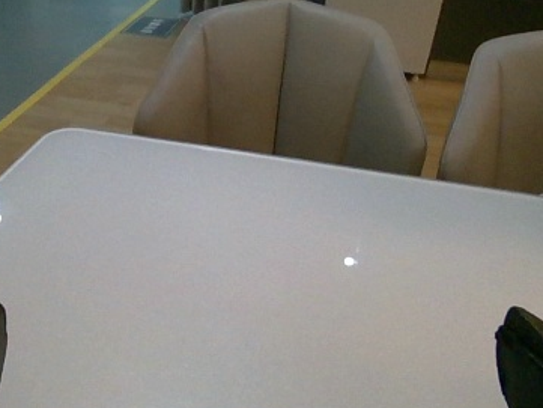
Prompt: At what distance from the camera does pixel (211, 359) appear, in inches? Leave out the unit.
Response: 20.9

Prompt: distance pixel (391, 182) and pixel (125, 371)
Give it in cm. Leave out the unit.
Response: 50.1

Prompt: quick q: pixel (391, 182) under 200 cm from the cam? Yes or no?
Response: yes

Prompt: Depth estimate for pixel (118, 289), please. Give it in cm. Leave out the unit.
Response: 59.6

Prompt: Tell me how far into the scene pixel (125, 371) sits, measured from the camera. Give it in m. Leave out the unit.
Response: 0.506

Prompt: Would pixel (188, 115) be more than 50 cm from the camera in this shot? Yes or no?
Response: yes

